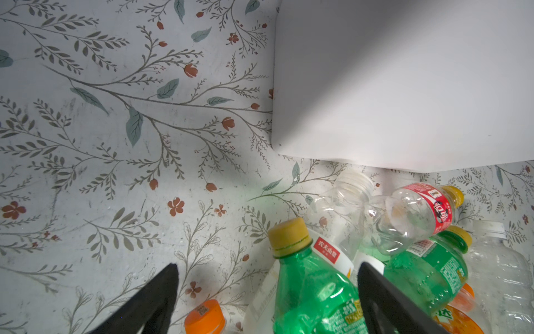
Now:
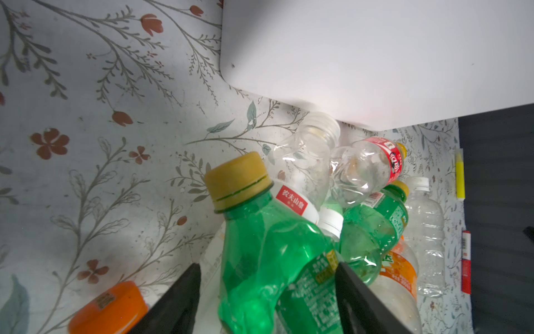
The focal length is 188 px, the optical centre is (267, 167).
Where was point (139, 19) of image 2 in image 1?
[221, 122]
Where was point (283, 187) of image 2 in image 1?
[319, 238]
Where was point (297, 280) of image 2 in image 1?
[330, 316]
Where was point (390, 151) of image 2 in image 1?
[434, 200]
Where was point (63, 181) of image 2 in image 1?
[180, 229]
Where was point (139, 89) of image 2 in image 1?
[220, 167]
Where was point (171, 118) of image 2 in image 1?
[239, 183]
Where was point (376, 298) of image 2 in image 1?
on the gripper
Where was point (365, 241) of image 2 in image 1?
[411, 291]
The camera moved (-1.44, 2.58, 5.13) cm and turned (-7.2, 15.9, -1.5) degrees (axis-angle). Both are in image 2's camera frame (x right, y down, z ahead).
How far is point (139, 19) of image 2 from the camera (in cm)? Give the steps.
In image 1: (221, 122)
Lens distortion: small, but non-square pixels can throw off triangulation
Depth: about 14.3 cm
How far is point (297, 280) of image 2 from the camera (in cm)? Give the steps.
In image 1: (330, 316)
Lens distortion: small, but non-square pixels can throw off triangulation
Depth: about 9.2 cm
